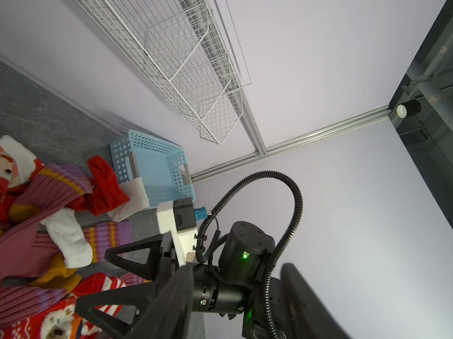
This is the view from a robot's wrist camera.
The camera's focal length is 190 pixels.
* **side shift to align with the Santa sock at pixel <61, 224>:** Left 0.306 m
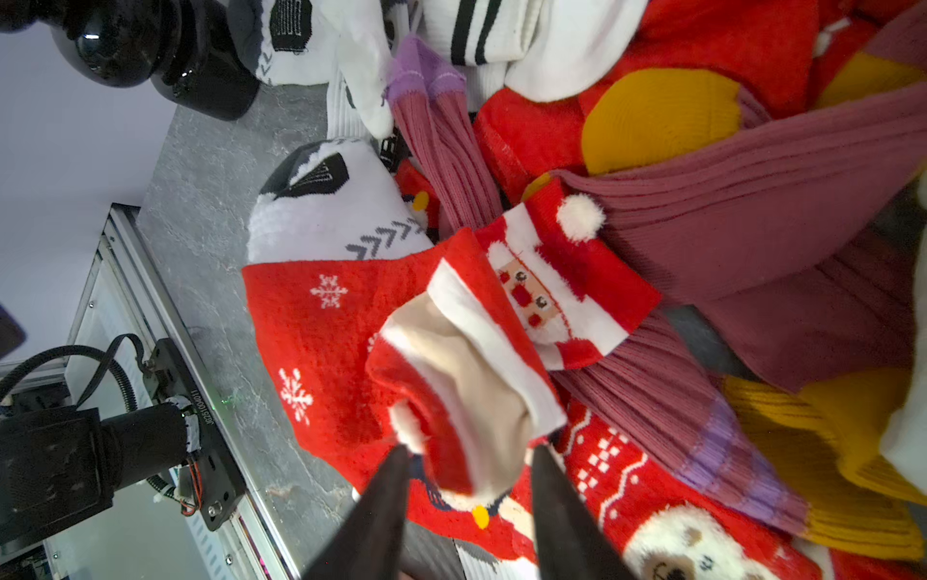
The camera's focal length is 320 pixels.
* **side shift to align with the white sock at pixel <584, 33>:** Right 0.048 m
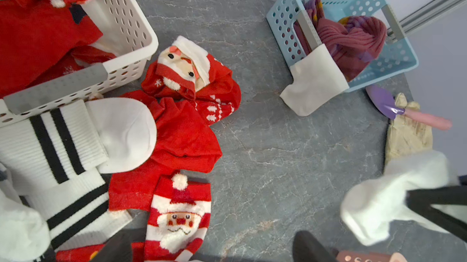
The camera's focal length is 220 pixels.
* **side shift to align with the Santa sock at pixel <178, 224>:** Left 0.035 m
